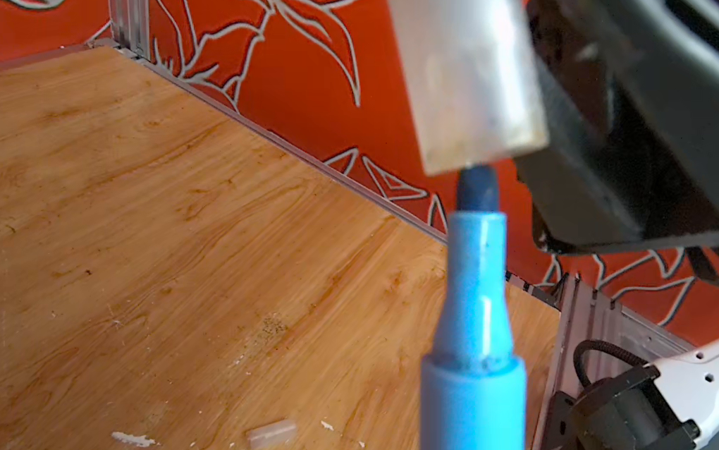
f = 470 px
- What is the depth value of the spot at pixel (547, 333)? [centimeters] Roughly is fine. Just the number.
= 55
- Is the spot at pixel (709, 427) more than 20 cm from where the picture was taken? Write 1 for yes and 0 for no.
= 1
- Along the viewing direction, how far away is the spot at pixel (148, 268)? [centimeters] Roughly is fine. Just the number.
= 49
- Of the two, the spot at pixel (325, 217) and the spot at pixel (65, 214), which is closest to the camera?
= spot at pixel (65, 214)
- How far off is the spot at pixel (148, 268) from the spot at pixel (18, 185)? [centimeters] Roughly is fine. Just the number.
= 15
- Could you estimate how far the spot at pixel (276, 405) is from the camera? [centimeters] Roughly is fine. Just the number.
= 41
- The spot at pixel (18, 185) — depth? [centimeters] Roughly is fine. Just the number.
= 53
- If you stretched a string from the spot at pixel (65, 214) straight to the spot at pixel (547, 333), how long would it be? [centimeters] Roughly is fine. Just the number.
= 52
